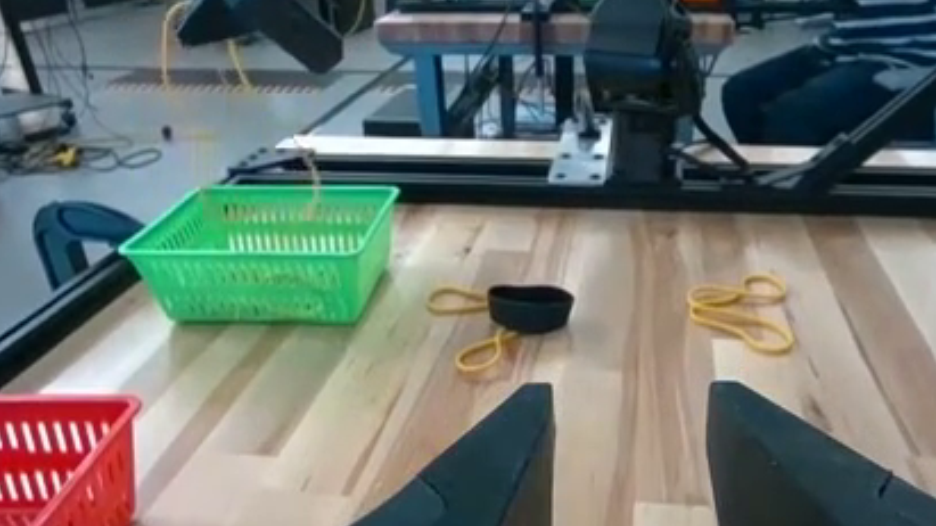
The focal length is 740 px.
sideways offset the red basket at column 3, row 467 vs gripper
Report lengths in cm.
26.3 centimeters to the left
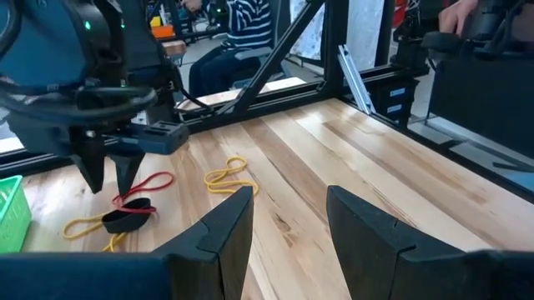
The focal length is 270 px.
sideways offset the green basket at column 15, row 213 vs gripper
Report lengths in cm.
29.7 centimeters to the left
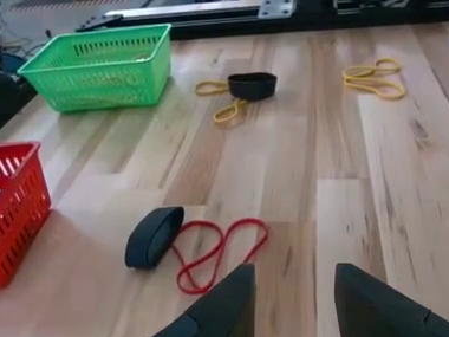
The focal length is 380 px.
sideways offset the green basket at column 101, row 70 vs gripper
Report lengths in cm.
18.5 centimeters to the left
